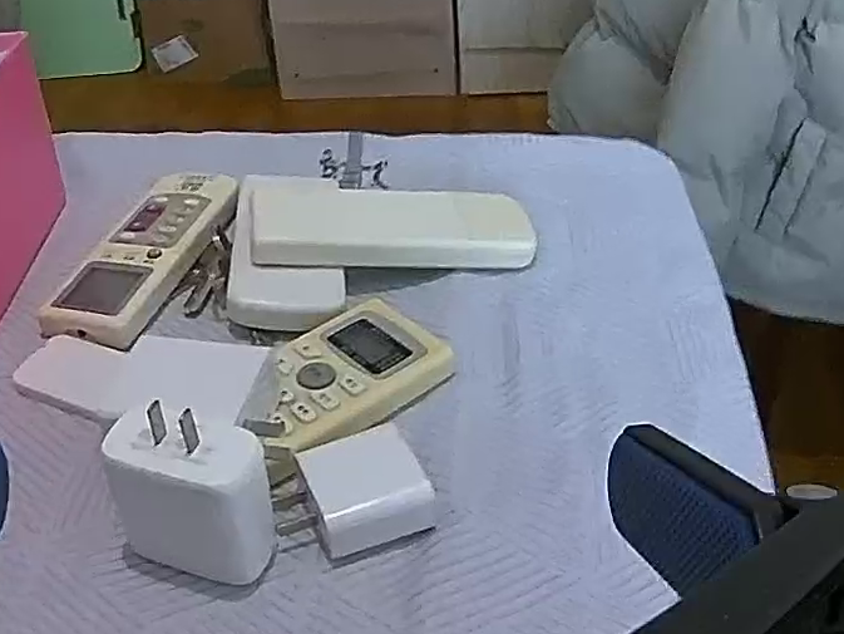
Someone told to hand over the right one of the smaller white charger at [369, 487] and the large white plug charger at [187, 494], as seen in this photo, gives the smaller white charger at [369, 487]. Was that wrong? no
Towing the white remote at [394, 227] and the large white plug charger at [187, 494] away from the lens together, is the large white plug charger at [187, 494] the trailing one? yes
